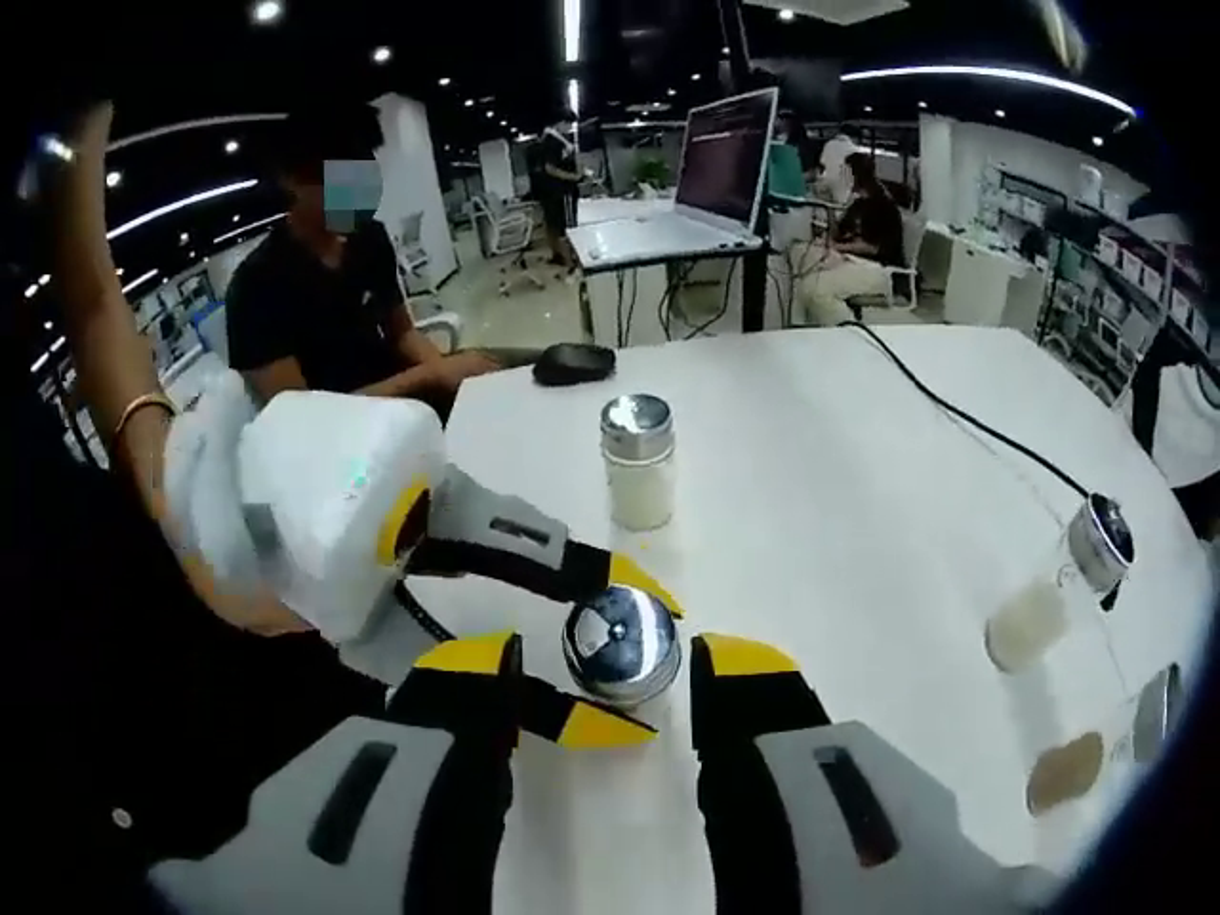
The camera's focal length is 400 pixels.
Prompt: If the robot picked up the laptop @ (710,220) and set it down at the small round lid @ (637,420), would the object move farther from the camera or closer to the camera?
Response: closer

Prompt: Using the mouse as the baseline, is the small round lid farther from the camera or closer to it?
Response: closer

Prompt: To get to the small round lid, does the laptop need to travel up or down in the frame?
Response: down

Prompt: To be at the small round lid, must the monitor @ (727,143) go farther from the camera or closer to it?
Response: closer

